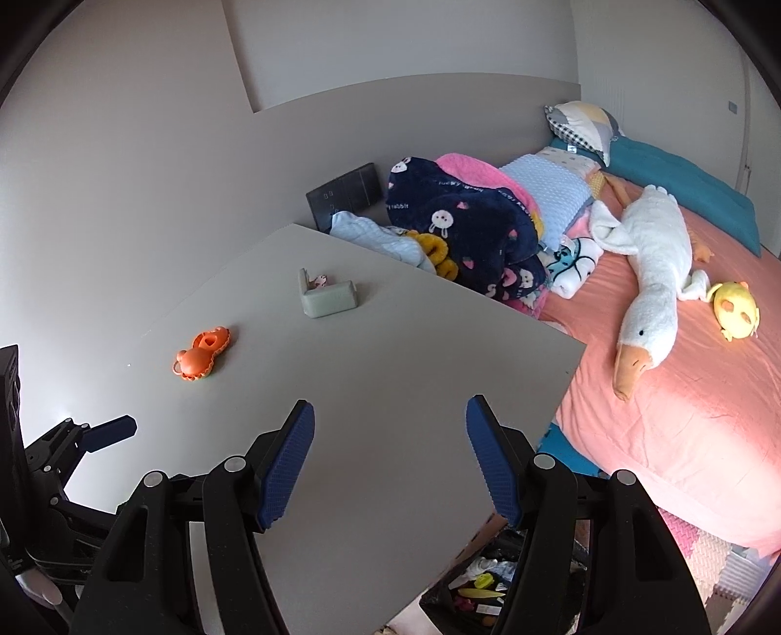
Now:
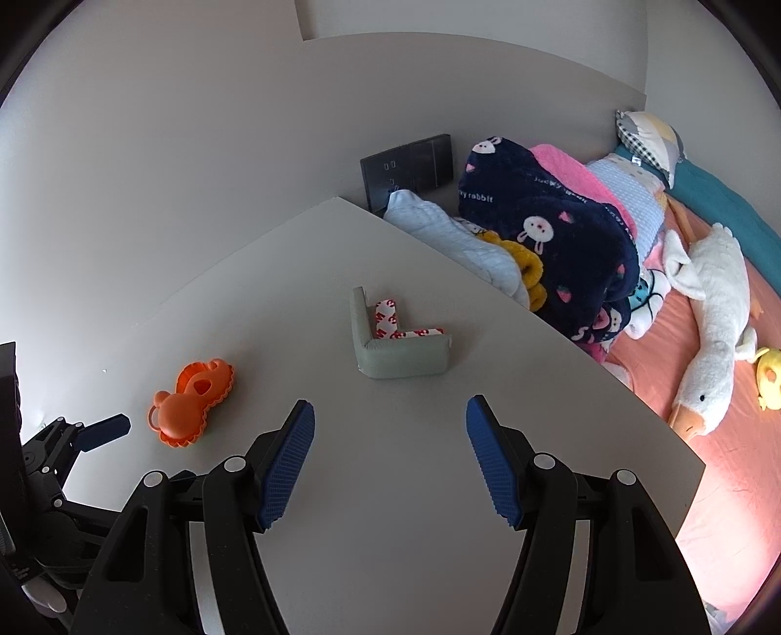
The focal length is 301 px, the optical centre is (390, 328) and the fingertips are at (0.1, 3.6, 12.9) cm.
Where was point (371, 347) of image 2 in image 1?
[307, 294]
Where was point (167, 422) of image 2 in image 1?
[186, 365]
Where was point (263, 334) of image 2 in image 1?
[247, 316]
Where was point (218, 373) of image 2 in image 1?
[220, 333]
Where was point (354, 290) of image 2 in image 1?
[300, 271]
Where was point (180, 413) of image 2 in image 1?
[196, 359]
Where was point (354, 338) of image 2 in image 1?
[300, 294]
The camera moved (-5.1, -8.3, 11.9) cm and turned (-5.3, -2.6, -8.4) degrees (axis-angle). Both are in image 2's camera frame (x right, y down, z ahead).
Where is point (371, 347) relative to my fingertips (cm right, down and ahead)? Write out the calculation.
Match in image 1: (307, 294)
Lens distortion: small
Corrected for the turn = (307, 294) rotated by (5.3, 2.6, 8.4) degrees = (328, 255)
Parallax in y = 255 − 347 = -92 px
Pixels from centre = 255 − 328 = -73 px
Depth = (focal length × move down − pixels from centre × move ahead) / parallax = (301 × (-8.3) − (-73) × 11.9) / (-92) = (-2498.3 − (-868.7)) / (-92) = -1629.6 / (-92) = 17.7 cm
Right of the camera = (x − centre x) × depth / focal length = (371 − 390) × 17.7 / 301 = -1.1 cm
Down from the camera = (y − centre y) × depth / focal length = (347 − 328) × 17.7 / 301 = 1.1 cm
Offset = (right, down, depth) − fingertips = (-1.1, 1.1, 17.7) − (0.1, 3.6, 12.9) = (-1.2, -2.5, 4.8) cm
Between the fingers? no
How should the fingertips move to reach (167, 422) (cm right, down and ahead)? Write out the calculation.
Match in image 1: (186, 365)
Lens distortion: too large to triangulate
Estimated depth ≈ 16.0 cm
Right of the camera ≈ -15.7 cm
Down from the camera ≈ 6.6 cm
Offset = (right, down, depth) − fingertips = (-15.7, 6.6, 16.0) − (0.1, 3.6, 12.9) = (-15.8, 3.0, 3.1) cm
Between the fingers? no
